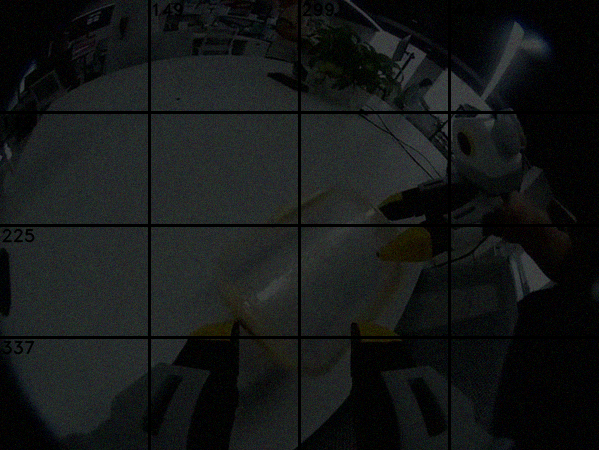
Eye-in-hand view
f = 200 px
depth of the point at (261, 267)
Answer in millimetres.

145

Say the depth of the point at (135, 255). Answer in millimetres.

148

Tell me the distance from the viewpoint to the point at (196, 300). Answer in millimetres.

156

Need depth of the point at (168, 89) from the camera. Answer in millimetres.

319

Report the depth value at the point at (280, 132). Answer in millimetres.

353

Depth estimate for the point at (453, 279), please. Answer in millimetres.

246

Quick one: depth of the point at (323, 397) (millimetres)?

147

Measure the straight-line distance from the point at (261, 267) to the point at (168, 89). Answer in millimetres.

512

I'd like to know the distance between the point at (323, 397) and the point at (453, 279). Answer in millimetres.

269

